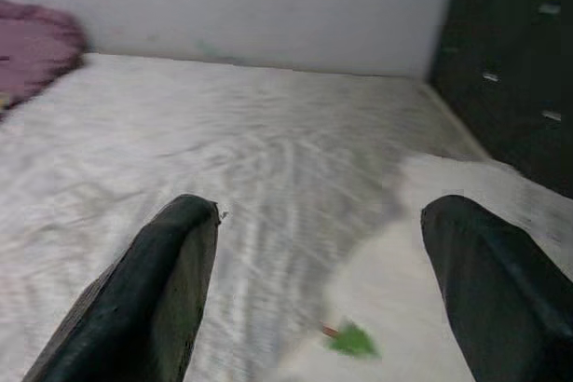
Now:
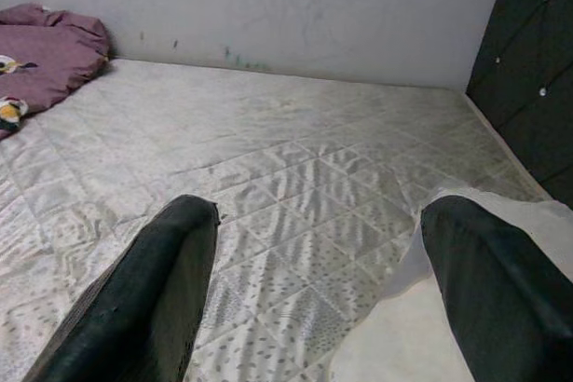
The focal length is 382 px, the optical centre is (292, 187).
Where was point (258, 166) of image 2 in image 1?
[241, 148]
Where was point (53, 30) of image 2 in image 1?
[24, 23]
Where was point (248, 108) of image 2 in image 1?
[226, 97]
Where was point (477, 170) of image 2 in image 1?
[436, 143]
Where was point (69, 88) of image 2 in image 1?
[46, 80]
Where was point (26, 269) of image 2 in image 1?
[35, 242]
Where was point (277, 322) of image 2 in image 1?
[272, 274]
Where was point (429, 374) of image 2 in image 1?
[404, 284]
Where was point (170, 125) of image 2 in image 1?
[153, 113]
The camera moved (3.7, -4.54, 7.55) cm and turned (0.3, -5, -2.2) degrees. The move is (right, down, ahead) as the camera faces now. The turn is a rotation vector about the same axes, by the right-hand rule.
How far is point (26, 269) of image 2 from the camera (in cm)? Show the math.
In image 1: (35, 242)
Lens distortion: small
With the camera's turn undone = (35, 242) rotated by (-0.3, 5, 2.2) degrees = (79, 232)
Shift in x = 79 - 26 = 53 px
Pixels from centre = 79 - 292 = -213 px
Depth = (focal length * move right - pixels from centre * move ahead) / shift = (382 * 3.7 - (-213) * 7.55) / 53 = (1413.4 - (-1608.15)) / 53 = 3021.55 / 53 = 57.0 cm
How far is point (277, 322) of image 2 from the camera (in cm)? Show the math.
In image 1: (272, 274)
Lens distortion: small
With the camera's turn undone = (272, 274) rotated by (-0.3, 5, 2.2) degrees = (302, 276)
Shift in y = 276 - 322 = -46 px
Pixels from centre = 276 - 187 = 89 px
Depth = (focal length * move down - pixels from centre * move ahead) / shift = (382 * (-4.54) - 89 * 7.55) / (-46) = (-1734.28 - 671.95) / (-46) = -2406.23 / (-46) = 52.3 cm
